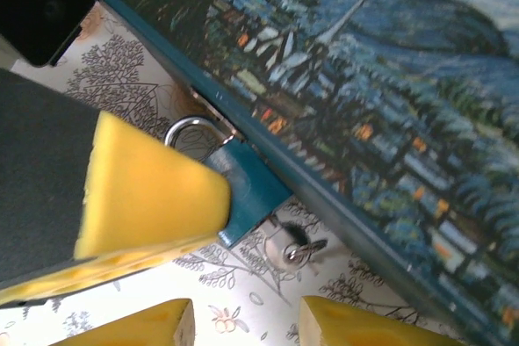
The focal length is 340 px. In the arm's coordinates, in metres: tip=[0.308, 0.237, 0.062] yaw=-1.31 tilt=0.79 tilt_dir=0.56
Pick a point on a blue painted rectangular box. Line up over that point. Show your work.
Blue painted rectangular box: pixel (415, 77)
Going straight down, the gripper lands at: (280, 305)
Error right in the image ≈ 0.045 m
Error up in the image ≈ 0.045 m
Image right, in the arm's axes = (cos(yaw), sin(yaw)) = (cos(-1.31), sin(-1.31)) = (0.258, -0.966)
Image up, in the arm's axes = (-sin(yaw), cos(yaw)) = (0.966, 0.258)
Move = error right × image right + error up × image up = 0.045 × (0.258, -0.966) + 0.045 × (0.966, 0.258) = (0.055, -0.032) m
New position = tip + move = (0.308, 0.237) + (0.055, -0.032) = (0.363, 0.205) m
Length of the move = √(0.055² + (-0.032)²) = 0.064 m
Lined up already (within 0.02 m)? 0.064 ≥ 0.02, so no
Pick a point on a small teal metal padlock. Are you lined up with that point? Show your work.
Small teal metal padlock: pixel (245, 189)
Going straight down, the gripper lands at: (280, 305)
Error right in the image ≈ 0.003 m
Error up in the image ≈ 0.033 m
Image right, in the arm's axes = (cos(yaw), sin(yaw)) = (cos(-1.31), sin(-1.31)) = (0.258, -0.966)
Image up, in the arm's axes = (-sin(yaw), cos(yaw)) = (0.966, 0.258)
Move = error right × image right + error up × image up = 0.003 × (0.258, -0.966) + 0.033 × (0.966, 0.258) = (0.033, 0.006) m
New position = tip + move = (0.308, 0.237) + (0.033, 0.006) = (0.341, 0.243) m
Length of the move = √(0.033² + 0.006²) = 0.034 m
Lined up (within 0.02 m)? 0.034 ≥ 0.02, so no
